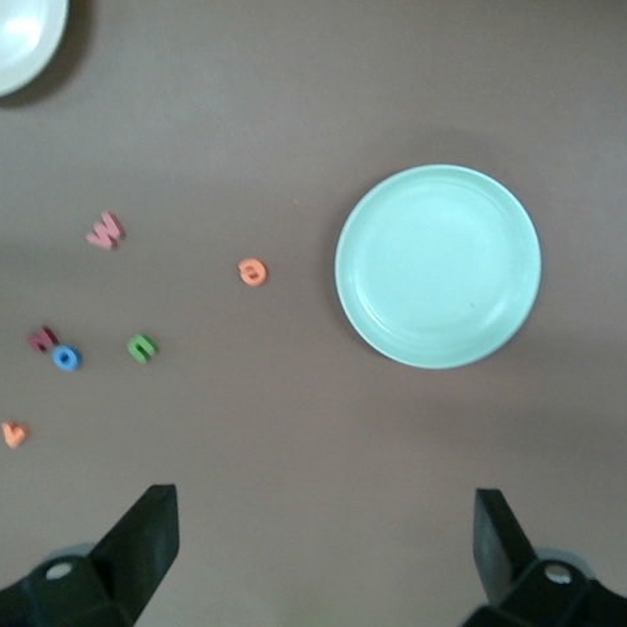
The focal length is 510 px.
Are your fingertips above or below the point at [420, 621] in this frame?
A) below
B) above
B
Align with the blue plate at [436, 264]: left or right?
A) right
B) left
A
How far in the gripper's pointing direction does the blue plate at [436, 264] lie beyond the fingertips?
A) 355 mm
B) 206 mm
A
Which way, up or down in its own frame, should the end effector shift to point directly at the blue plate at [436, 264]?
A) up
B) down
A
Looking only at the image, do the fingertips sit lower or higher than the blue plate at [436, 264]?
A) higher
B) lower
B
